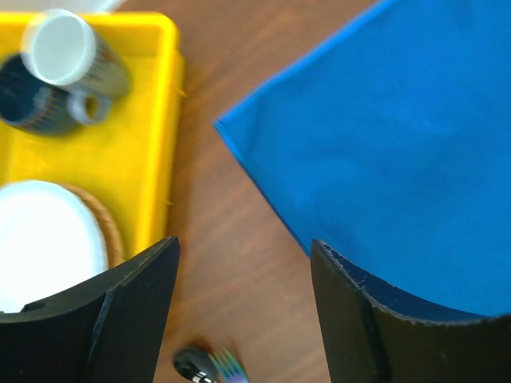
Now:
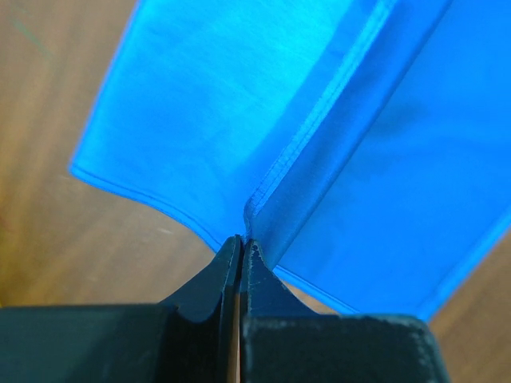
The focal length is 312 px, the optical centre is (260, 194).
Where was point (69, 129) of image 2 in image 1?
[252, 215]
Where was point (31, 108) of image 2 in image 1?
[235, 196]
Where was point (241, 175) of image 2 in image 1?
hidden
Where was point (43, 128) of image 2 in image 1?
[237, 209]
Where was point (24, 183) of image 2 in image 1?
[210, 236]
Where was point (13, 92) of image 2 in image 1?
[229, 184]
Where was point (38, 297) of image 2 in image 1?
[182, 310]
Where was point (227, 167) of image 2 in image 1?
hidden
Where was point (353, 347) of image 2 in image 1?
on the gripper
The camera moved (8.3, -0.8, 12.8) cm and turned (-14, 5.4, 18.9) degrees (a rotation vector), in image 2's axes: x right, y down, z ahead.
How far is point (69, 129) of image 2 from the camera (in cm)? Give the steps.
Match in image 1: (252, 215)
Lens distortion: small
Without the rotation = (252, 215) rotated by (14, -5.4, -18.9) degrees = (217, 146)
Parallax in x = 217 - 69 = 148 px
Pixels from centre = 217 - 260 = -43 px
Depth = (focal length * move right - pixels from centre * move ahead) / parallax = (312 * 8.3 - (-43) * 12.8) / 148 = (2589.6 - (-550.4)) / 148 = 3140 / 148 = 21.2 cm
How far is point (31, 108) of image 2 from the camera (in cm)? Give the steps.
Match in image 1: (235, 196)
Lens distortion: small
Without the rotation = (235, 196) rotated by (14, -5.4, -18.9) degrees = (194, 133)
Parallax in x = 194 - 31 = 163 px
Pixels from centre = 194 - 260 = -66 px
Depth = (focal length * move right - pixels from centre * move ahead) / parallax = (312 * 8.3 - (-66) * 12.8) / 163 = (2589.6 - (-844.8)) / 163 = 3434.4 / 163 = 21.1 cm
